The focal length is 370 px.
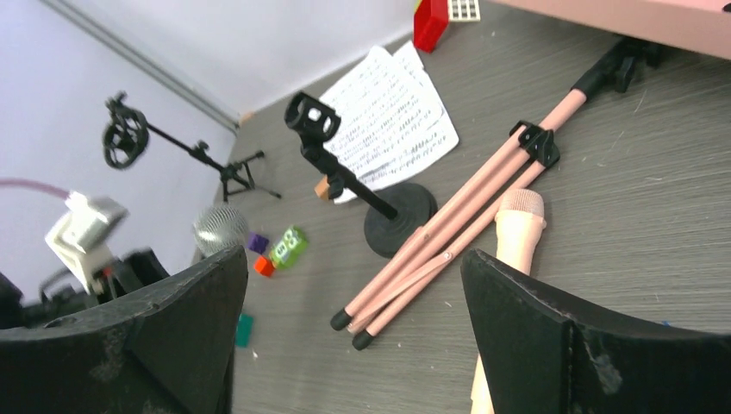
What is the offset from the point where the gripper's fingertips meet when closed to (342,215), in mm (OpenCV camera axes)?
(-27, -12, 456)

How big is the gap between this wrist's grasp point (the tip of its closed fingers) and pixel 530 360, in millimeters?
76

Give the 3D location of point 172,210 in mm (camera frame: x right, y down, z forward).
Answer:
(-473, -2, 933)

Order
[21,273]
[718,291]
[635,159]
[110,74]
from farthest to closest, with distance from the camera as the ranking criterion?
1. [110,74]
2. [21,273]
3. [635,159]
4. [718,291]

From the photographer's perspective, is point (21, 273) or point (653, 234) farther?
point (21, 273)

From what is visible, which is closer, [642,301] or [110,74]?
[642,301]

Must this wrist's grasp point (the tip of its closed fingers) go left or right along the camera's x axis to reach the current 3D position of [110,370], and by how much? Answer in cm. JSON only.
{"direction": "left", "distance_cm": 4.3}

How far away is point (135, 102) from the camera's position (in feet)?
2.95

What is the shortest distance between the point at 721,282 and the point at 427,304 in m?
0.26

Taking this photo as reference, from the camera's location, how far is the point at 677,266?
311 millimetres

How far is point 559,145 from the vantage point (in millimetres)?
425

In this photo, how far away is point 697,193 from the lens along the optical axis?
32.5 cm

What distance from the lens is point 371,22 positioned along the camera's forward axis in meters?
0.74

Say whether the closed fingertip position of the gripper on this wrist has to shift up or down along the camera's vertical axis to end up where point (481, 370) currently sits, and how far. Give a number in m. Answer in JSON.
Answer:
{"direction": "down", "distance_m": 0.129}

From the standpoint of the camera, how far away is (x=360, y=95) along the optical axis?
722 mm

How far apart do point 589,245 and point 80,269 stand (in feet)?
1.49

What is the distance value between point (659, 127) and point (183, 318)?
45.2cm

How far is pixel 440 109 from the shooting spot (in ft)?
1.87

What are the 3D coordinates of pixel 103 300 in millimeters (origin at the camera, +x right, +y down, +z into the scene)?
(-216, 74, 308)

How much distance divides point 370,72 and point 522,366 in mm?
715

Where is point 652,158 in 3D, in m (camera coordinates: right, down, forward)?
(0.284, -0.052, 0.359)

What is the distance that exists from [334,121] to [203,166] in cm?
76.1

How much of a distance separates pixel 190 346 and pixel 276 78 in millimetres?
913

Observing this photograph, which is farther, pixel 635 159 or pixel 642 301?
pixel 635 159

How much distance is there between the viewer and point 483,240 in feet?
1.42

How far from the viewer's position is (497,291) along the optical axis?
0.368 feet

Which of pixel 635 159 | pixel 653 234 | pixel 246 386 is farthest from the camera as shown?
pixel 246 386
